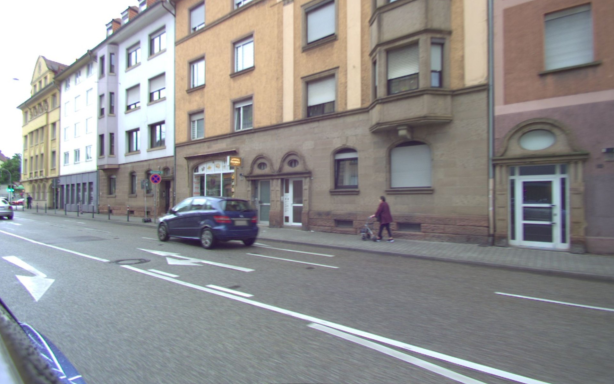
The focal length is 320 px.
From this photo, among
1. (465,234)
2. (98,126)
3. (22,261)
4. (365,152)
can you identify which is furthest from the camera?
(98,126)

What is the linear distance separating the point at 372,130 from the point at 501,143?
14.1 ft

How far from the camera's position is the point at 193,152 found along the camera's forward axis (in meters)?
19.8

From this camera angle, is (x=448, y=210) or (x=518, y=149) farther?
(x=448, y=210)

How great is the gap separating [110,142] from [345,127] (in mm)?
21885

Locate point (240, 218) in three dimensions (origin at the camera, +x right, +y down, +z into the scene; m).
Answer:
(-1.81, 0.71, 8.70)

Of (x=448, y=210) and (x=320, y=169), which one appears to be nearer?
(x=448, y=210)

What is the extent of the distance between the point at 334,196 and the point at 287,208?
279 centimetres

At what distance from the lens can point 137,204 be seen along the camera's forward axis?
23970 millimetres

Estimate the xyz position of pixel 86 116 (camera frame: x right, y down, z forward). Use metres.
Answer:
(-21.13, -6.99, 30.33)

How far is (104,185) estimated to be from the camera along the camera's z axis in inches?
1091

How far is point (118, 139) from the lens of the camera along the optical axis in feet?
85.3

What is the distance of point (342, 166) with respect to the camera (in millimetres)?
14307

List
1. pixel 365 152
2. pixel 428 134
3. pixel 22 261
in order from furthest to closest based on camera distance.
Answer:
pixel 365 152, pixel 428 134, pixel 22 261

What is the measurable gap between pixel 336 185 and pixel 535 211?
22.8 ft

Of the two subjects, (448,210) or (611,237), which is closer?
(611,237)

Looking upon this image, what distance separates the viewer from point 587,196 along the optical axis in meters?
8.71

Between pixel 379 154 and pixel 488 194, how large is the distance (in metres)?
3.96

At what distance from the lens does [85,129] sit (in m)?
30.4

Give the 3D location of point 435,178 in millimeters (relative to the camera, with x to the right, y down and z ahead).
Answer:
(4440, -456, 11145)

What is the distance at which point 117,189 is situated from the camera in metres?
26.1

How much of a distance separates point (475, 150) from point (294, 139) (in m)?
7.63

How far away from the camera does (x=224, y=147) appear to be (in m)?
18.0
